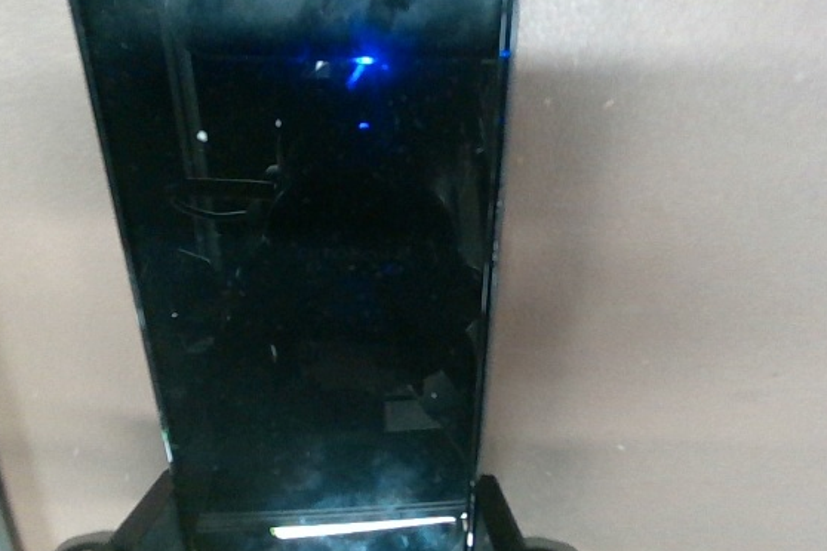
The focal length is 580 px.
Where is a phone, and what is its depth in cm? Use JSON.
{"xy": [298, 91], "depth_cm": 8.9}
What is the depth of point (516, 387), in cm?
14.4
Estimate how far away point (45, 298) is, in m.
0.153
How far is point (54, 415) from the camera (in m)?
0.167
